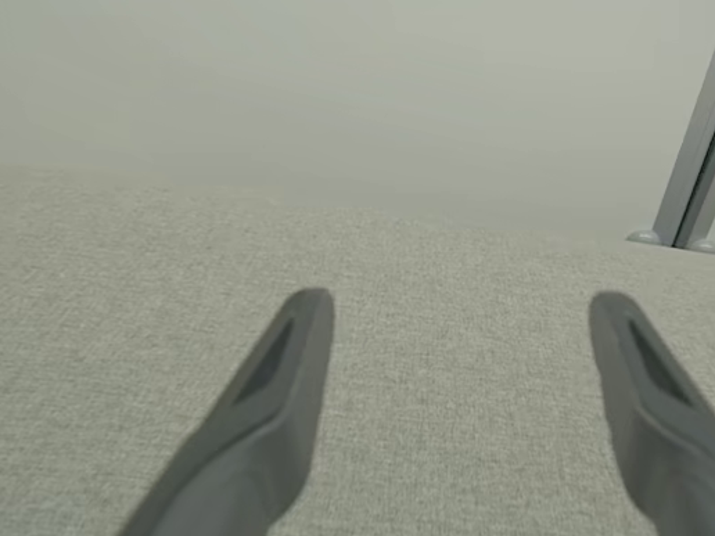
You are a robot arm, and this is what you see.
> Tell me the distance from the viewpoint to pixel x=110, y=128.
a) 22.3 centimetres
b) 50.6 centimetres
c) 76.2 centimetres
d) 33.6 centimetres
c
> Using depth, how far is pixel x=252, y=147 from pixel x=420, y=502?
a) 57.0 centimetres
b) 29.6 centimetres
a
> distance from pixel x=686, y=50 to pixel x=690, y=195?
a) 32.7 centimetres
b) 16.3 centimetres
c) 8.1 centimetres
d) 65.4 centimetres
b
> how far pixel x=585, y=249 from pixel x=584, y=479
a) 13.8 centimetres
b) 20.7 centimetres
b
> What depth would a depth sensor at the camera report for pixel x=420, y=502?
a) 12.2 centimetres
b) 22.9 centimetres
b
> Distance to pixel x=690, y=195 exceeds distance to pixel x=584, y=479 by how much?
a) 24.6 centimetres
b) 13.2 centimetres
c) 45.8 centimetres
c
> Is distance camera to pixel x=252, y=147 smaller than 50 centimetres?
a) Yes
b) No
b
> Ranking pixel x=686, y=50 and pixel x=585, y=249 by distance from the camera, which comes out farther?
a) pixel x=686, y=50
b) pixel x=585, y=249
a
